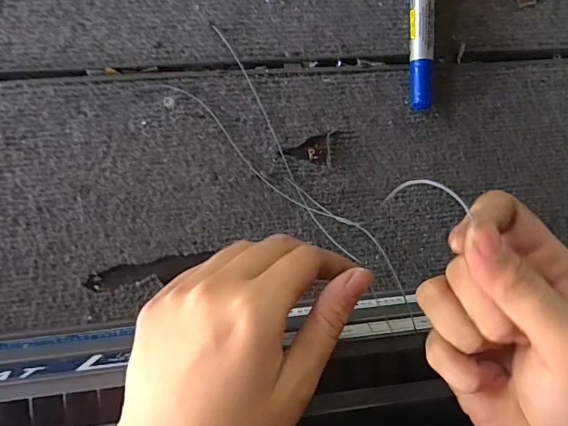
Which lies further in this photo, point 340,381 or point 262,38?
point 262,38

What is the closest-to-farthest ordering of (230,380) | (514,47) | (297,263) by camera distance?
(230,380)
(297,263)
(514,47)

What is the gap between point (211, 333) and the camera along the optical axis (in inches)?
7.06

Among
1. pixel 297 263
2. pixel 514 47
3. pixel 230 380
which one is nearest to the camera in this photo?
pixel 230 380

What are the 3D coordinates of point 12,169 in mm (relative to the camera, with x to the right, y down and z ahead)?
(-179, -29, 319)

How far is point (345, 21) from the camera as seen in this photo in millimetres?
312

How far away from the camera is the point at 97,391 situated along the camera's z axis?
0.755 feet

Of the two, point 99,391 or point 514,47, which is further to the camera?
point 514,47

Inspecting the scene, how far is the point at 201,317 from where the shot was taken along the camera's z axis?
18.4 centimetres

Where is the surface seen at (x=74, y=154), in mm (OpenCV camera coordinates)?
(-140, -40, 318)

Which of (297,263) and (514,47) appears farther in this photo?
(514,47)

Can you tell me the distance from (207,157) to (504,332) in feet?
0.739

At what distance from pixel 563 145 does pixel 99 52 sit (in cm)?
34.8

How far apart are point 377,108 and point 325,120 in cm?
4.0

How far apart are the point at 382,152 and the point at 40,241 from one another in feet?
0.803

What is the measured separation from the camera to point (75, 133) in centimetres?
31.8

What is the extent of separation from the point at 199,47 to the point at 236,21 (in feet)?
0.106

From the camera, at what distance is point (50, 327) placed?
322mm

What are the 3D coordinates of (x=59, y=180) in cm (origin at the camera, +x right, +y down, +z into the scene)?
(-15.0, -2.3, 31.9)

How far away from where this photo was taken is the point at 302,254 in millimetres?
207

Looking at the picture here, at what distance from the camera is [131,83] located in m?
0.314

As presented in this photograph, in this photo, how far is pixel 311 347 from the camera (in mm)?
190
